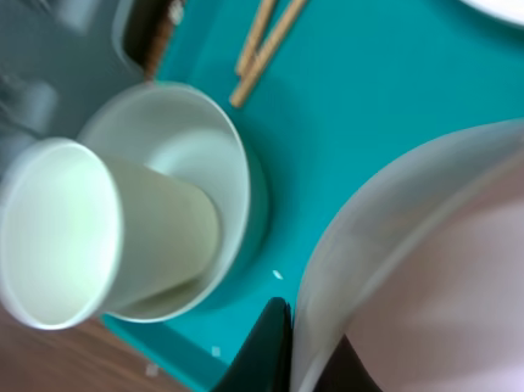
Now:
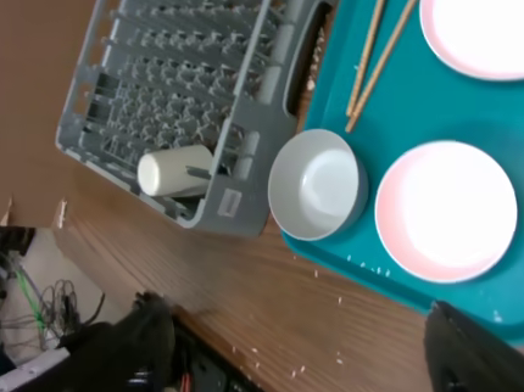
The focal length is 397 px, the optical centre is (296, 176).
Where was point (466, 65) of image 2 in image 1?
out of view
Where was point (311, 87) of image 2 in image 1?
[176, 13]
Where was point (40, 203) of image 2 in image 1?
out of view
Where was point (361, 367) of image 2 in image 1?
out of view
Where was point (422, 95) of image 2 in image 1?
[384, 47]
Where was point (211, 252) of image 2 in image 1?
out of view
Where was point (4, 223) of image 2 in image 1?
out of view
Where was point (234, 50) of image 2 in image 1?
out of view
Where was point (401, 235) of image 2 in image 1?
hidden
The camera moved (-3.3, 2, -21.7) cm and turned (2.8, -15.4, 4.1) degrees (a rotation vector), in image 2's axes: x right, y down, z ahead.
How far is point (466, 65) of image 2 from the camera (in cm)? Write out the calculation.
In image 1: out of view, so can't triangulate
Estimated depth ≈ 37.7 cm
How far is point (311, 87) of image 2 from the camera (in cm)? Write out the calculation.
In image 1: (176, 13)
Lens distortion: small
Corrected for the turn = (176, 13) rotated by (-2.8, 15.4, -4.1) degrees = (277, 47)
Disparity in y = 47 - 87 = -40 px
Pixels from centre = 47 - 176 = -129 px
Depth = (focal length * move down - pixels from centre * move ahead) / disparity = (397 * 2 - (-129) * (-21.7)) / (-40) = (794 - 2799.3) / (-40) = -2005.3 / (-40) = 50.1 cm
